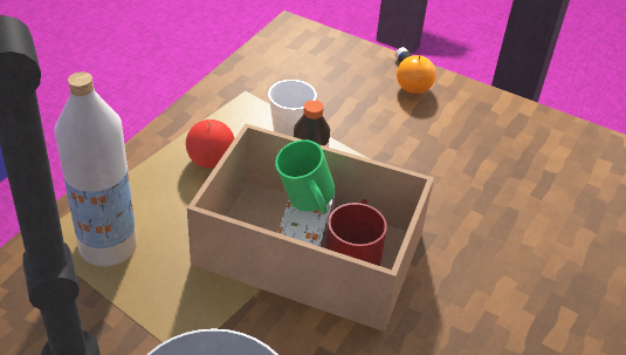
Question: Who's farther from the camera here, the cup at column 288, row 99 or the bottle at column 96, row 175?
Answer: The cup.

Question: In three-dimensional space, how far apart are the bottle at column 96, row 175 and the mug at column 309, row 185?
Answer: 1 ft.

Question: Is pixel column 331, row 104 nearer the camera than the mug at column 309, row 185 is? (yes/no)
Answer: No.

Question: how far is it the cup at column 288, row 99 to pixel column 532, row 53
Answer: 4 ft.

Question: How far do you reckon pixel column 410, row 247 is from pixel column 47, row 129?
Answer: 7 ft.

Question: Please tell me the depth of pixel column 532, row 53 as seen from the camera.
Answer: 8 ft.

Question: Estimate the distance from the camera to pixel column 275, row 102.
Answer: 5 ft.

